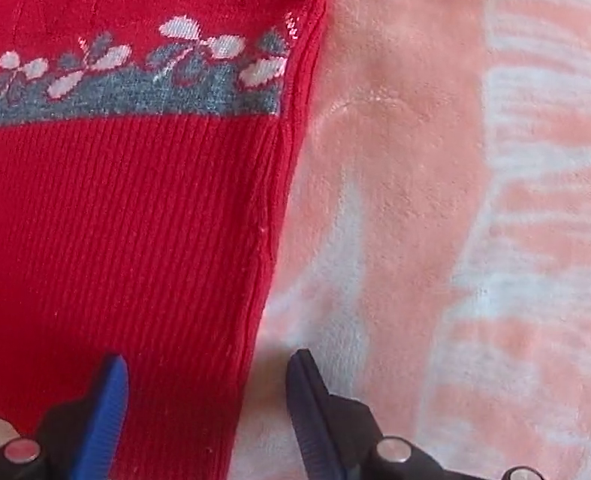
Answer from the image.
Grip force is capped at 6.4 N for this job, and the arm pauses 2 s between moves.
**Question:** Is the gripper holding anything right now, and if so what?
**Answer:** nothing, fingers are open

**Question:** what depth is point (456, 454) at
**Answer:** 103 mm.

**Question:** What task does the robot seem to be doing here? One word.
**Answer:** folding

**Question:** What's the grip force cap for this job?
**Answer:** 6.4 N

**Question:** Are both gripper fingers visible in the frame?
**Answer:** yes, both visible

